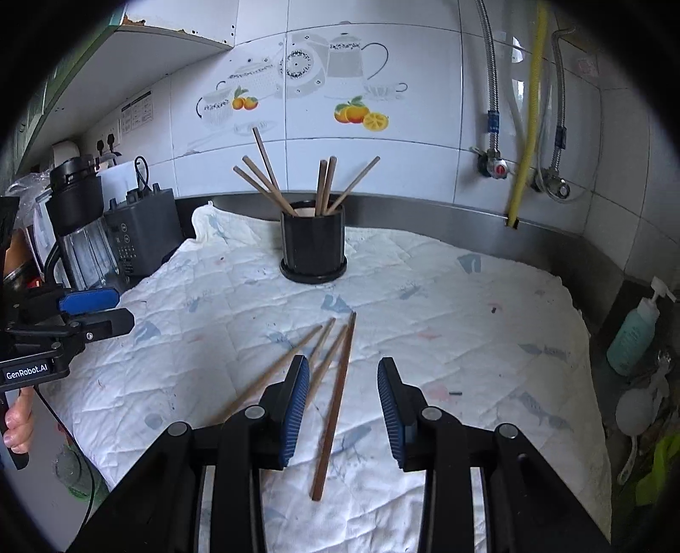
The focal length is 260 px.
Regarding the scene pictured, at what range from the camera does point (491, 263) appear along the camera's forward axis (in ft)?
1.392

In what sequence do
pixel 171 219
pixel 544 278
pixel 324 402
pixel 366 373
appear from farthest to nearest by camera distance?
pixel 171 219
pixel 544 278
pixel 366 373
pixel 324 402

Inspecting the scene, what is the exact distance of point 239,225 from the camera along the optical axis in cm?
53.1

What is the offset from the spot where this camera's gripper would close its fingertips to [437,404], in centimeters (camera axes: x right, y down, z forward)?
(9.4, 7.2, 9.9)

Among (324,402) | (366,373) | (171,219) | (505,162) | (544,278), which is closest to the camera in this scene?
(324,402)

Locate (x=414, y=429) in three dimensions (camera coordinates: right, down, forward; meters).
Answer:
(0.022, 0.042, 0.070)

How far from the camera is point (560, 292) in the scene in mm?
357

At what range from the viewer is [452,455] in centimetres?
5.6

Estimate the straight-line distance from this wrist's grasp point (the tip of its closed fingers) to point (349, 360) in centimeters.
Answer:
15.8

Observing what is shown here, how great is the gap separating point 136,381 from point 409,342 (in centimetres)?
34.2

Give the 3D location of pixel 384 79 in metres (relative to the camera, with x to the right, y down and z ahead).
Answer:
(0.077, -0.383, 0.345)

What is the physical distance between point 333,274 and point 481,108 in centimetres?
41.0

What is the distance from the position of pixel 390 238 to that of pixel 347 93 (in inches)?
11.48

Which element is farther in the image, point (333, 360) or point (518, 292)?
point (518, 292)

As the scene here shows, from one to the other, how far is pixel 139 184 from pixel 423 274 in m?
0.766

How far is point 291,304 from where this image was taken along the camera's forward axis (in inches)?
14.52

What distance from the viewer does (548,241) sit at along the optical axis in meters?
0.398

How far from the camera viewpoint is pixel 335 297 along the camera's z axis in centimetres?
38.3

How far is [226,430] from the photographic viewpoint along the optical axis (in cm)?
6.5

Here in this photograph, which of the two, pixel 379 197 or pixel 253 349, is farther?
pixel 379 197

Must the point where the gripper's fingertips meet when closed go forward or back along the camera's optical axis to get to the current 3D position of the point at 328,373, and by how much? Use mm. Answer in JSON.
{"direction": "forward", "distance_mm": 137}

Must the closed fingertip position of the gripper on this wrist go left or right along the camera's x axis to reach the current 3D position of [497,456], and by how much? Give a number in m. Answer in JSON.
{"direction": "right", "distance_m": 0.044}

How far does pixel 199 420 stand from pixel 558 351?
450 millimetres

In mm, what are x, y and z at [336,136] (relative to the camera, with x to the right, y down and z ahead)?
(-10, -295, 427)

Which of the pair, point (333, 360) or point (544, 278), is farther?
point (544, 278)

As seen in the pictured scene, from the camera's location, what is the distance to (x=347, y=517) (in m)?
0.142

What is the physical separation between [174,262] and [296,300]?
31.9cm
